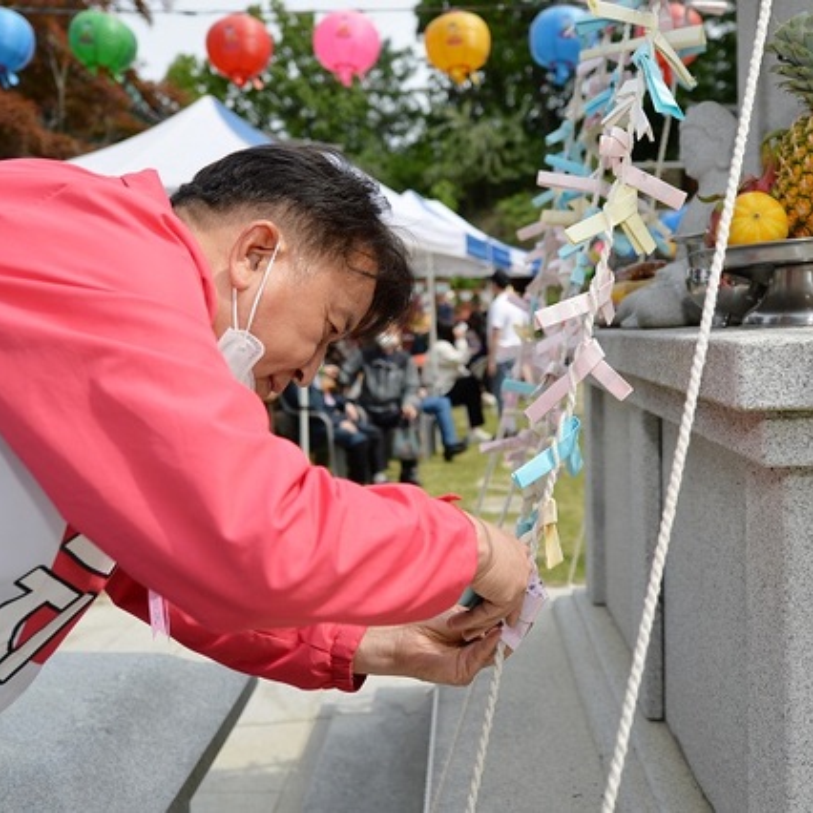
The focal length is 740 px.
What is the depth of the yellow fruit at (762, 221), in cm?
97.5
